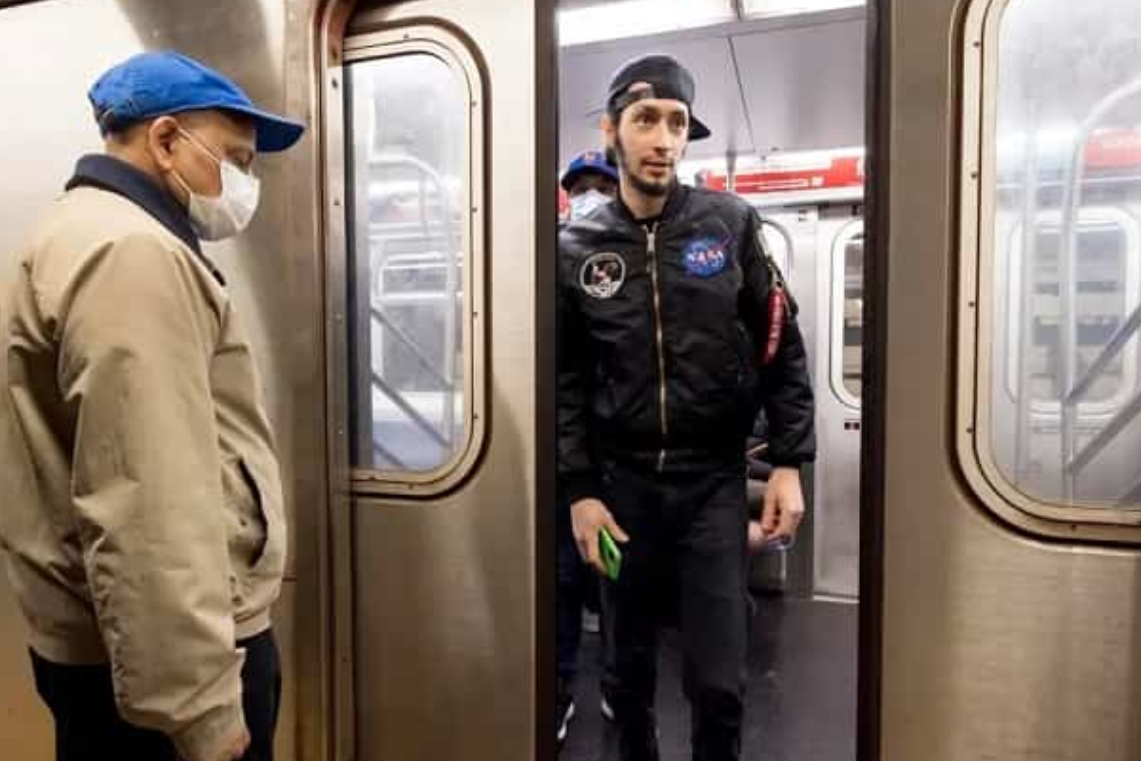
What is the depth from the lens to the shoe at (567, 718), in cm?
266.2
